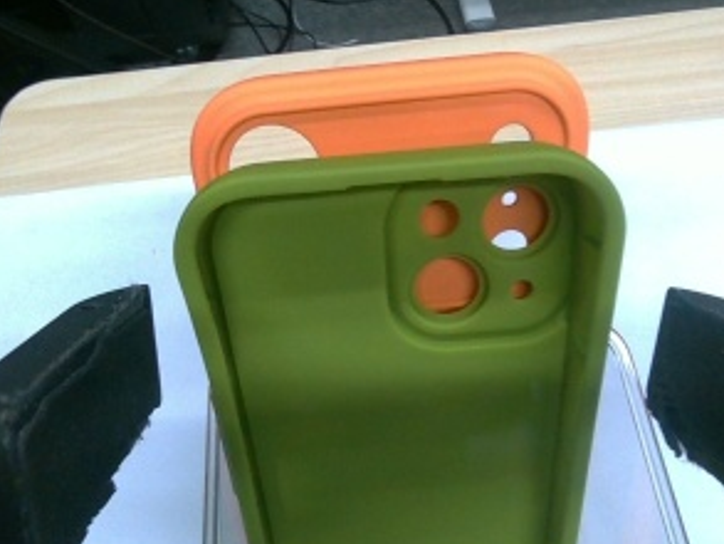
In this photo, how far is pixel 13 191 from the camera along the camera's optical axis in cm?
27.7

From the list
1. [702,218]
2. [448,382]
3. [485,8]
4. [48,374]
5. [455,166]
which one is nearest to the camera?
[48,374]

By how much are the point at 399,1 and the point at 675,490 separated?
129.9 cm

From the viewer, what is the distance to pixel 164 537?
182mm

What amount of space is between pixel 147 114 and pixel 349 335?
0.25 m

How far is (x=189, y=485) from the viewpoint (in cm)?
18.9

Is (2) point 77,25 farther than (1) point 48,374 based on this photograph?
Yes

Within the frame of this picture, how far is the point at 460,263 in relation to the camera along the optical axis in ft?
0.31

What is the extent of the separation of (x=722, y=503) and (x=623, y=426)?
0.04m

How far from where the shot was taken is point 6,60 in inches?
40.40

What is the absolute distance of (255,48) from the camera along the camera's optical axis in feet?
4.03

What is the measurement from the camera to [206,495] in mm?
180

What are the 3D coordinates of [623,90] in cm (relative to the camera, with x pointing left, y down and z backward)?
(-14.2, -9.8, -29.0)

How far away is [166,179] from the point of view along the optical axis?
0.825ft

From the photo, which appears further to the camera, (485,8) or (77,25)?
(485,8)

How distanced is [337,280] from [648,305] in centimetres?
16.5

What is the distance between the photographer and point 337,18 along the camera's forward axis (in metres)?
1.25

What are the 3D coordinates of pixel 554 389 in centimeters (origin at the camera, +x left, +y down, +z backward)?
(-3.8, 2.3, -10.5)

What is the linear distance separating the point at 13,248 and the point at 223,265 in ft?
0.65

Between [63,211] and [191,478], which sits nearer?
[191,478]

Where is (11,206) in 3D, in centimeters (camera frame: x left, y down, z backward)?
(16.5, -3.1, -24.7)

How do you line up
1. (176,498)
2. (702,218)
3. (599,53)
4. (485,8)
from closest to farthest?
(176,498)
(702,218)
(599,53)
(485,8)

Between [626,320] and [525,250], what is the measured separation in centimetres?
13.8
